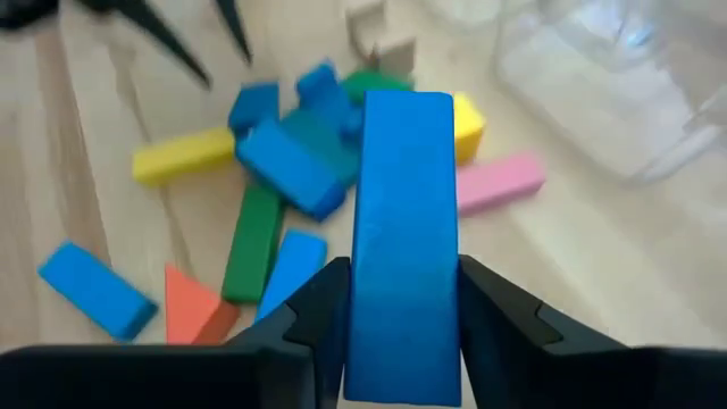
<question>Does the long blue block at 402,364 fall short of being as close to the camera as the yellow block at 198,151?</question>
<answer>no</answer>
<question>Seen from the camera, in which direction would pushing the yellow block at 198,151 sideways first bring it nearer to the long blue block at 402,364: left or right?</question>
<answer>right</answer>
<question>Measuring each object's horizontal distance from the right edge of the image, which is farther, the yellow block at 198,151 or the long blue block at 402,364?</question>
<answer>the yellow block</answer>
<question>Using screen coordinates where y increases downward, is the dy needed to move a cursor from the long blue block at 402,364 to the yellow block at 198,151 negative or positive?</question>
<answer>negative</answer>
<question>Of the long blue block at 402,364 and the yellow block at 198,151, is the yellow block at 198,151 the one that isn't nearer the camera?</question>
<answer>yes</answer>
